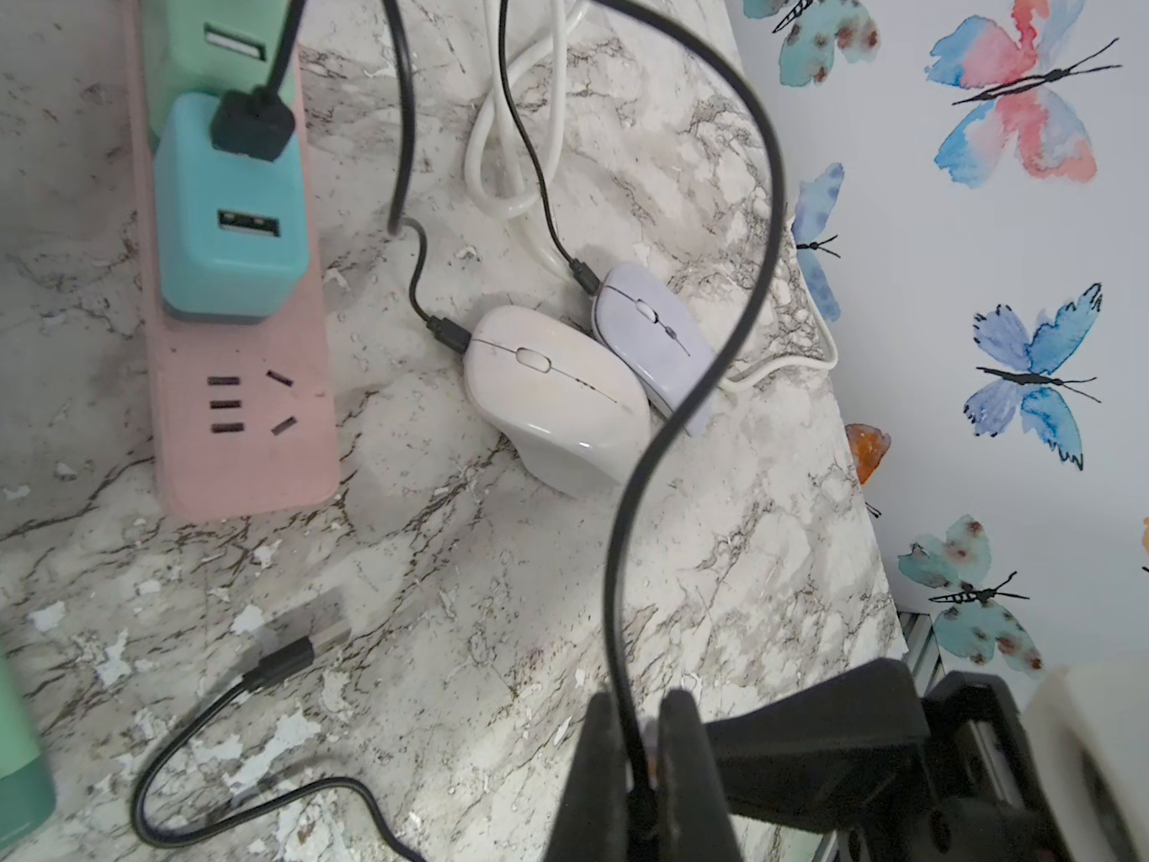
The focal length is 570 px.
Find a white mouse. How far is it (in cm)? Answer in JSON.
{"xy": [553, 389], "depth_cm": 25.3}
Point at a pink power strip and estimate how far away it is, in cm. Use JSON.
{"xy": [244, 420], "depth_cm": 16.6}
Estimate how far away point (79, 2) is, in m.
0.175
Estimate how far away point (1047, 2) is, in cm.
42.7
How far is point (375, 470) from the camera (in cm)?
21.6
